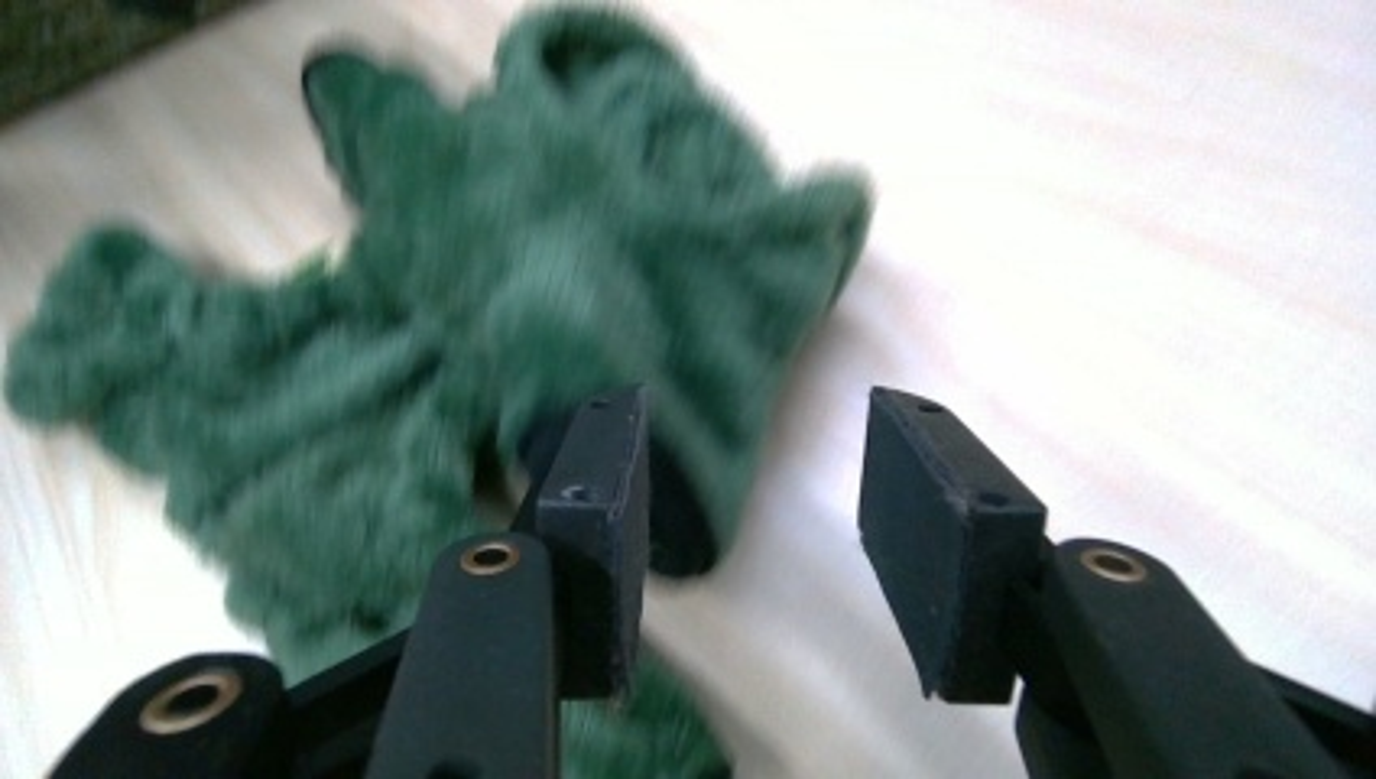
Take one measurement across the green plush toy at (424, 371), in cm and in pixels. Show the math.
Physical size ≈ 16.0 cm
Opposite edges: (227, 574), (699, 91)
Apparent size = √((699 - 227)² + (574 - 91)²) = 675 px
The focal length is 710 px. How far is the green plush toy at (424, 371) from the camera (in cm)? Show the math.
Distance from the camera = focal length · physical size / apparent size = 710 · 16.0 / 675 = 16.8 cm
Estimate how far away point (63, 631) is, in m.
0.175
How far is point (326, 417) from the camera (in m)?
0.166
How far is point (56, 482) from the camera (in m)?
0.199
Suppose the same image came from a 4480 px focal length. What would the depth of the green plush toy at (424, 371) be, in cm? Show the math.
Distance from the camera = focal length · physical size / apparent size = 4480 · 16.0 / 675 = 106.2 cm
